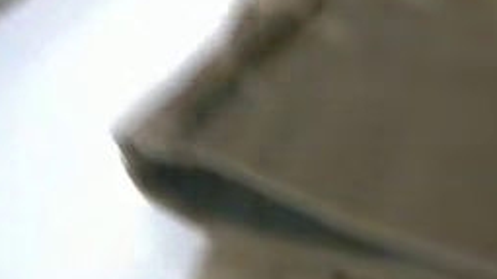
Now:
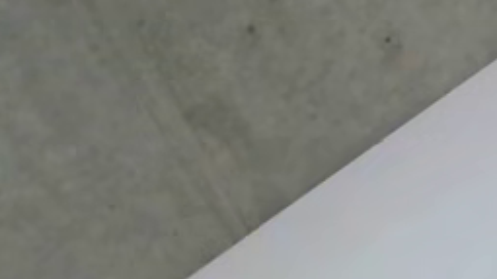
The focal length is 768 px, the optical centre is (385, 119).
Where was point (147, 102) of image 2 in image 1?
out of view
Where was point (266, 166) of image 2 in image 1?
out of view
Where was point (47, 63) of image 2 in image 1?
out of view
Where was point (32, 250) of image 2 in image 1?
out of view
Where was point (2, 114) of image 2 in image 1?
out of view
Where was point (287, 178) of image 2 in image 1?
out of view
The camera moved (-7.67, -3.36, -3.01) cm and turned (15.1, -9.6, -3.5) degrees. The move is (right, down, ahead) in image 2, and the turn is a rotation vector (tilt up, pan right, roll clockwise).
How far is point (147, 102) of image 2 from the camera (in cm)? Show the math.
In image 1: out of view, so can't triangulate
Depth ≈ 63.5 cm
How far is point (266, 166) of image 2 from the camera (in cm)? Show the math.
In image 1: out of view, so can't triangulate
Depth ≈ 68.5 cm
